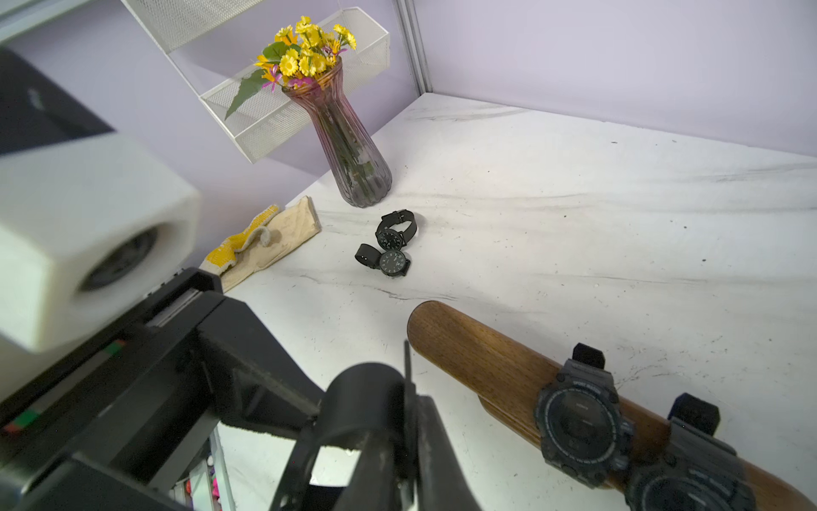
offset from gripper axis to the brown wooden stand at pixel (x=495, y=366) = right 7.0 cm, then down 8.7 cm
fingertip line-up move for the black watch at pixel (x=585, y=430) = right 11.1 cm, then down 8.2 cm
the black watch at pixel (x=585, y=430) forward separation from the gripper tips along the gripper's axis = 4.9 cm
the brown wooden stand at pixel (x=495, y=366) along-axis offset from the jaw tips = 10.0 cm
